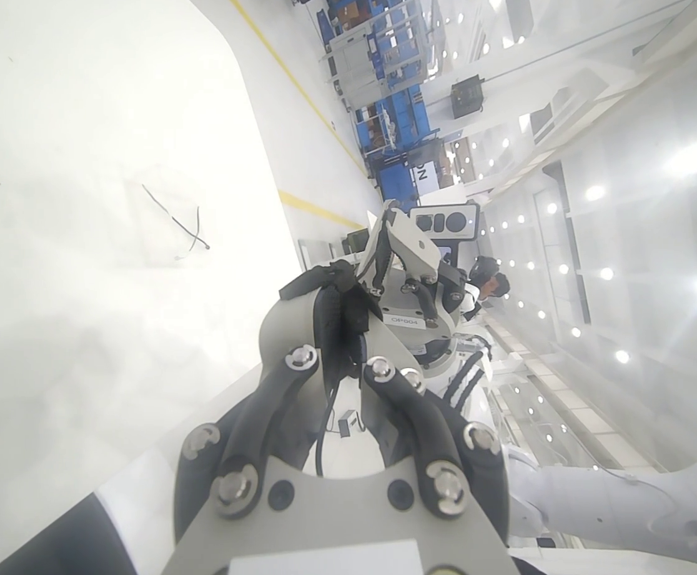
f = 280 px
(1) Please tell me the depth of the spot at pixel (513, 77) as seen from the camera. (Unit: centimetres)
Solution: 463.6 centimetres
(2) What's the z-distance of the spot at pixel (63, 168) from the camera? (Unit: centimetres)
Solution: 24.3 centimetres
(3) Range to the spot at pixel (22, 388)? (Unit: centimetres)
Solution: 18.7 centimetres
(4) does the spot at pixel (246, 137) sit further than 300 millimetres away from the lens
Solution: yes
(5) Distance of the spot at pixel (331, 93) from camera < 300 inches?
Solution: yes
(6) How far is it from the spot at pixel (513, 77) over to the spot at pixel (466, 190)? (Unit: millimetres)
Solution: 2166 millimetres
